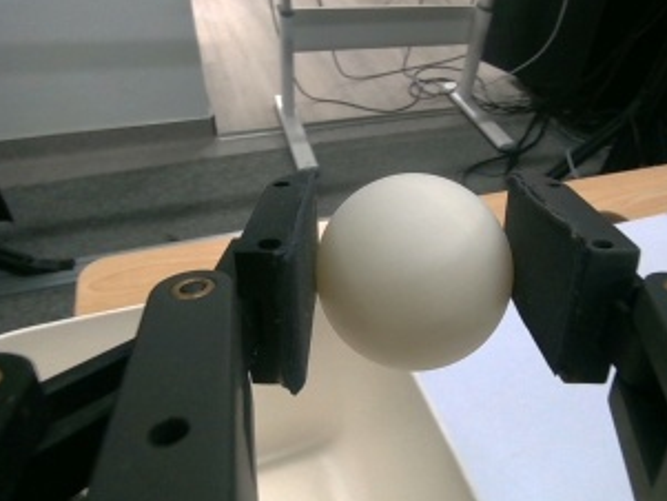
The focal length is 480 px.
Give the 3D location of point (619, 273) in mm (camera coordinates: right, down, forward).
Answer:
(49, 4, 78)

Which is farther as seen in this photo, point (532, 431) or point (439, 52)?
point (439, 52)

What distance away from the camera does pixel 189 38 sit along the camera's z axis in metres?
1.60

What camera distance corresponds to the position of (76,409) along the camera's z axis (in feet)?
0.24

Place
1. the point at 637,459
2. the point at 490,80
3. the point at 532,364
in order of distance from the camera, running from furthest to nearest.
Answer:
the point at 490,80
the point at 532,364
the point at 637,459

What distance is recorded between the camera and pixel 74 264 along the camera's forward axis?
137.3 centimetres

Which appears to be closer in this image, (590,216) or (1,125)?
(590,216)

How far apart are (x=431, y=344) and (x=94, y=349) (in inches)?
6.76

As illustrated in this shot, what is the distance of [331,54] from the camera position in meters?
2.45

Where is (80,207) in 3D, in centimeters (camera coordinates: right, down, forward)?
(-76.6, -13.2, 154.7)

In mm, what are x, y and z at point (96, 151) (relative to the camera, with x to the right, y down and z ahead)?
(-816, -343, 1751)

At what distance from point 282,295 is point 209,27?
2.86 m

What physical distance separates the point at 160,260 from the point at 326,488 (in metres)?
0.27

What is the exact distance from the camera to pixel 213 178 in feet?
5.50

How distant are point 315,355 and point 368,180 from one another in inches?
57.74

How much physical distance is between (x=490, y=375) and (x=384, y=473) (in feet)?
0.45

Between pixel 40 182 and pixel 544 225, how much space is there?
181.5 centimetres

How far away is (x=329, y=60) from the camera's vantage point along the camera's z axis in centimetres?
239.0

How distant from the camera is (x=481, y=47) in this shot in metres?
1.91

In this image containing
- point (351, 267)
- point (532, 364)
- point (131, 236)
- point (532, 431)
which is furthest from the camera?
point (131, 236)

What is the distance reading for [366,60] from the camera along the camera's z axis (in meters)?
2.42

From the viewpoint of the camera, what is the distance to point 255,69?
2282 mm

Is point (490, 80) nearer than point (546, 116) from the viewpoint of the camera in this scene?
No
